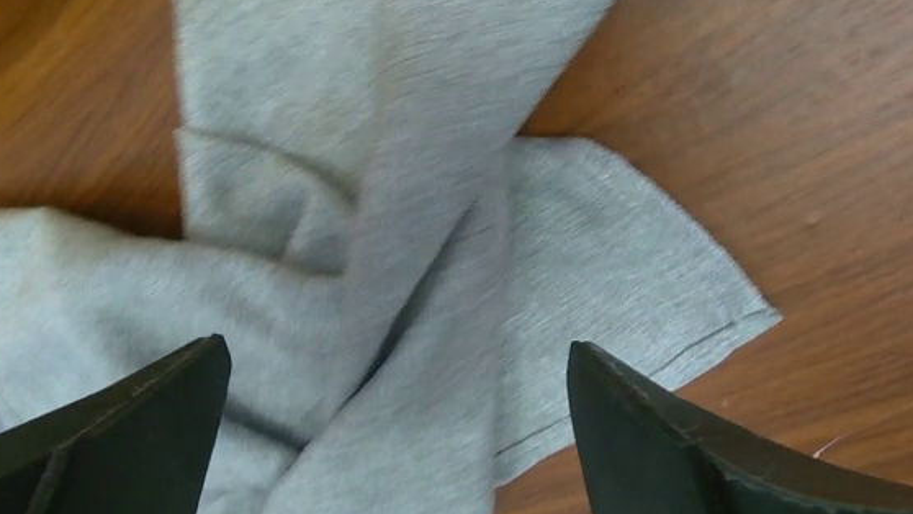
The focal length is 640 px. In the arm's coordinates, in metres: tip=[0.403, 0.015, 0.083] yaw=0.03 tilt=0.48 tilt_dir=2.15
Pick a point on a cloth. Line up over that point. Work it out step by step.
Cloth: pixel (400, 262)
Where the gripper would land: (414, 318)
Offset right in the image ≈ -0.001 m
Offset up in the image ≈ 0.019 m
Image right, in the arm's axes = (cos(yaw), sin(yaw)) = (cos(0.03), sin(0.03)) = (1.000, 0.030)
Image up, in the arm's axes = (-sin(yaw), cos(yaw)) = (-0.030, 1.000)
Move = offset right × image right + offset up × image up = -0.001 × (1.000, 0.030) + 0.019 × (-0.030, 1.000) = (-0.002, 0.019) m
New position = tip + move = (0.403, 0.015) + (-0.002, 0.019) = (0.401, 0.034) m
Distance to move = √((-0.002)² + 0.019²) = 0.019 m
Already lined up (within 0.02 m)? 0.019 < 0.02, so yes
